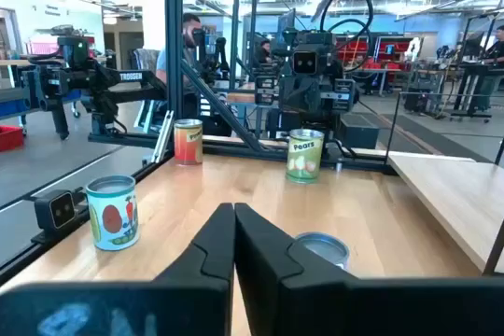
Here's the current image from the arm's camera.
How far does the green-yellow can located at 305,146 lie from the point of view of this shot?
Around 60.4 cm.
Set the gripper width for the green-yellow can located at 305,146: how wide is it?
Around 6.3 cm across.
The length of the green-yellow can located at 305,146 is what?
Best guess, 10.8 cm.
